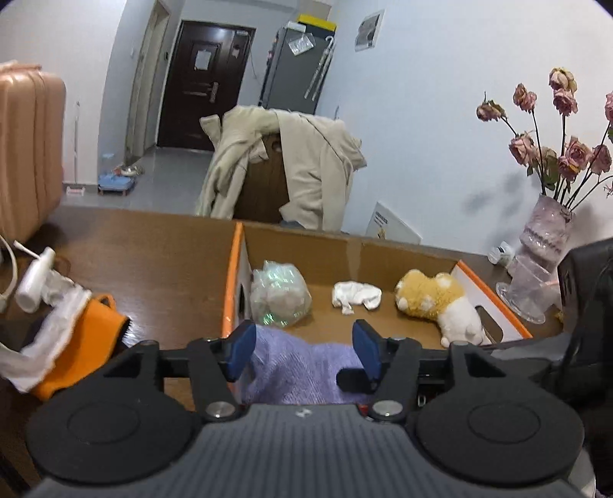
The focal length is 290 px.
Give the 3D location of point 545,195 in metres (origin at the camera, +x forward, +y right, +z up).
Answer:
(0.517, 0.602, 0.151)

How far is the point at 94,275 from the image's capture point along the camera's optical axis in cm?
26.8

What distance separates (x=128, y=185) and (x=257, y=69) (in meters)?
2.808

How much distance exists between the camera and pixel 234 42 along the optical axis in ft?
10.933

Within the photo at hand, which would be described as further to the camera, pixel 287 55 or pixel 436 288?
pixel 287 55

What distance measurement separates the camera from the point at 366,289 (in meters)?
0.354

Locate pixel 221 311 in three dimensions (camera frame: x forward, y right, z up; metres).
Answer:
(0.285, -0.088, -0.058)

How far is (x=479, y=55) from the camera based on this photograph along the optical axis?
2.590 ft

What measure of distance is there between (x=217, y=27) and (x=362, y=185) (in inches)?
146.38

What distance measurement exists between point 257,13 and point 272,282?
471.1 cm

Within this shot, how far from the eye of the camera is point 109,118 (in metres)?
1.939

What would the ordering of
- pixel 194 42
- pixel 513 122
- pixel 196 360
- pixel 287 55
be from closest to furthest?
1. pixel 196 360
2. pixel 513 122
3. pixel 287 55
4. pixel 194 42

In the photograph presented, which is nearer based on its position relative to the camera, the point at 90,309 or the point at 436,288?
the point at 90,309

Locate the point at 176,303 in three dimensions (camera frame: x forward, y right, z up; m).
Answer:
(0.275, -0.135, -0.051)

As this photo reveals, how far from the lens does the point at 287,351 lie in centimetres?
18.8

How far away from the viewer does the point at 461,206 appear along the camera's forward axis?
95.8 centimetres

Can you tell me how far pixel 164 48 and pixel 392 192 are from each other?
382.2 cm

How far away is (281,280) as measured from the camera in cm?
27.4

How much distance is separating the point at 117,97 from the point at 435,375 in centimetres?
304.4

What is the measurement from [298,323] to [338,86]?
2423mm

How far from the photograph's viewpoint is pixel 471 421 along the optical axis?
0.156 feet

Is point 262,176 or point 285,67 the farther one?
point 285,67

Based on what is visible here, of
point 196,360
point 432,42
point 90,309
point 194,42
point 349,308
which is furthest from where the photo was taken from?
point 194,42
